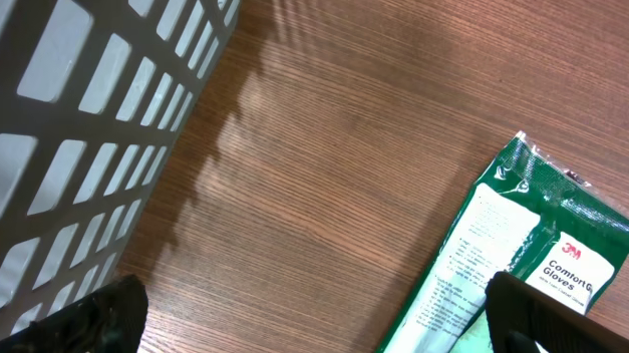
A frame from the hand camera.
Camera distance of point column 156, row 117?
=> 18.6 centimetres.
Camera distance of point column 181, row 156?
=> 25.0 centimetres.
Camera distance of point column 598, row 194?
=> 25.7 centimetres.
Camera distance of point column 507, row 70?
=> 25.4 centimetres.
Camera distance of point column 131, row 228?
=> 24.1 centimetres.
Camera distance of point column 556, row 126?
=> 25.6 centimetres.
